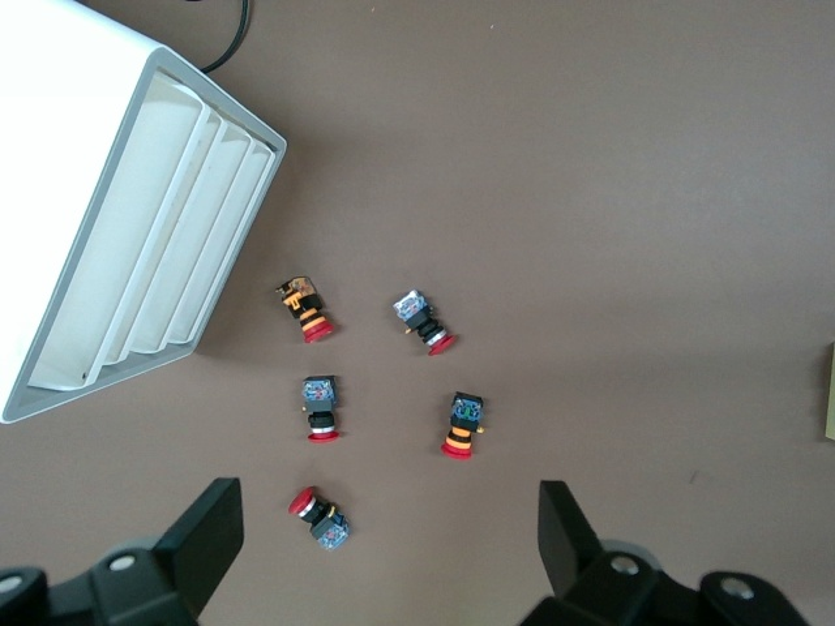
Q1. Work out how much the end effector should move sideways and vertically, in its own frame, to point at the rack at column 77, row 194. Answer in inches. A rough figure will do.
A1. 9 inches left, 5 inches up

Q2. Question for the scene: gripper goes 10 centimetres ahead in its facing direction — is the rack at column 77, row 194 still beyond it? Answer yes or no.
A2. Yes

